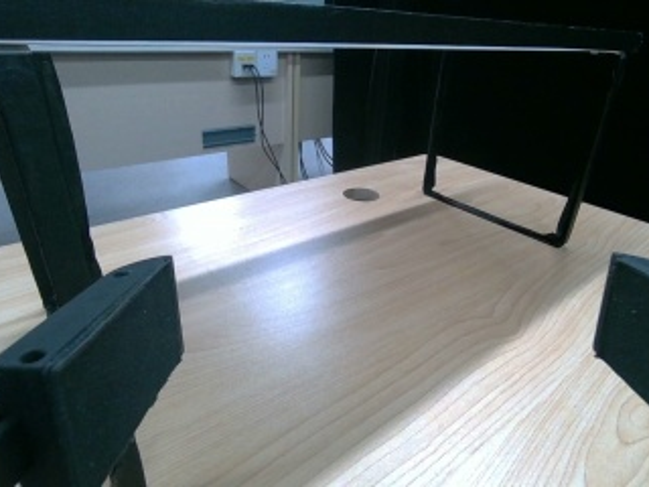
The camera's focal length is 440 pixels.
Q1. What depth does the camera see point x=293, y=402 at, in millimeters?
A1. 332 mm.

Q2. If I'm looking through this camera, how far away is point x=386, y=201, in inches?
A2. Estimated at 28.9 in.

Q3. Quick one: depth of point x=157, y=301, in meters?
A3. 0.086 m.

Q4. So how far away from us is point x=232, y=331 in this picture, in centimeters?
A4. Approximately 40.7 cm.

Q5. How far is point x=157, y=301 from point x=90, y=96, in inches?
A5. My estimate is 64.5 in.

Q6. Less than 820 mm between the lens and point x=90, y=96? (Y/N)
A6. N.

